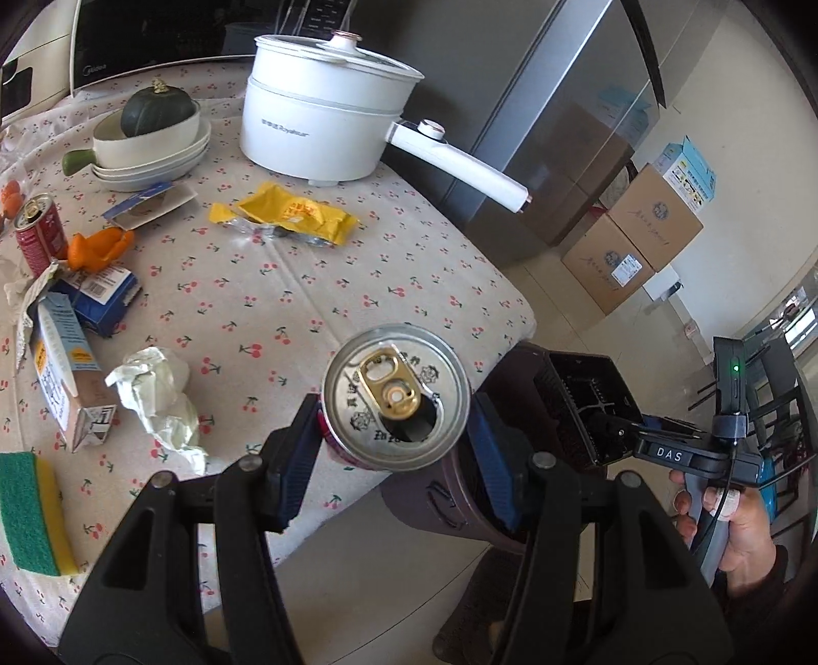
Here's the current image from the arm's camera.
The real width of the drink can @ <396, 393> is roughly 4.8 centimeters.
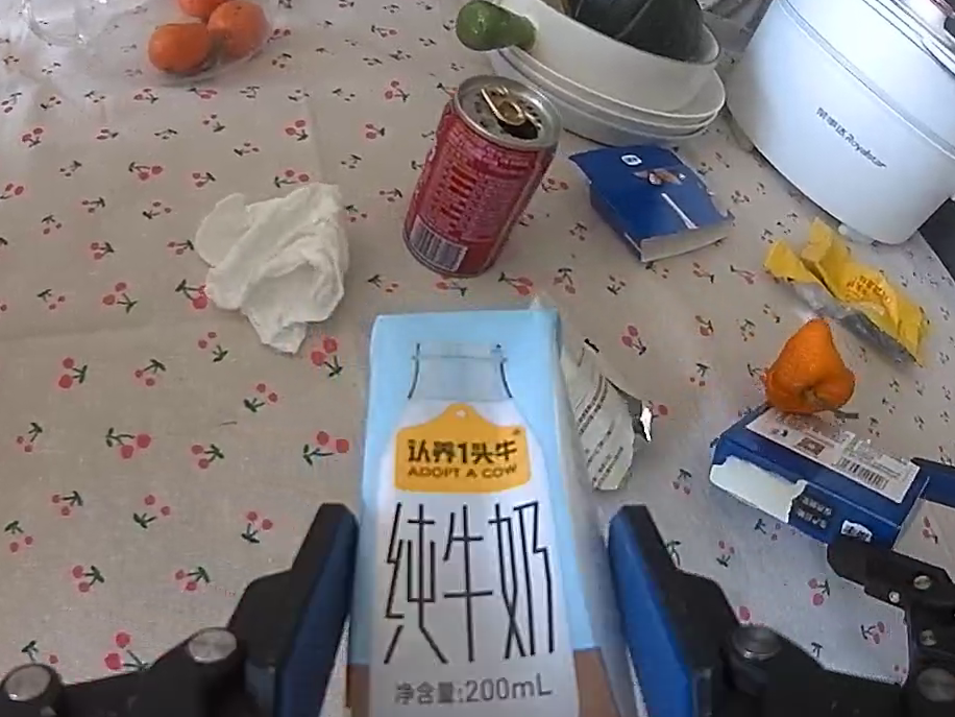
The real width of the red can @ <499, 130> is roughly 4.8 centimeters.
